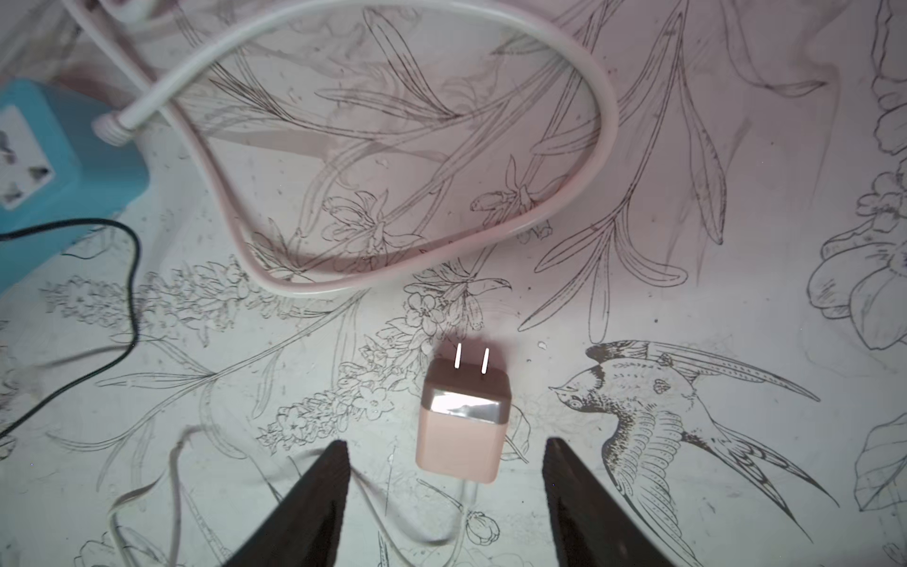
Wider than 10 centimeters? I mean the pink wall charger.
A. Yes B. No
B

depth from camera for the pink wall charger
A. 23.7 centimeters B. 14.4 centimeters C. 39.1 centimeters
B

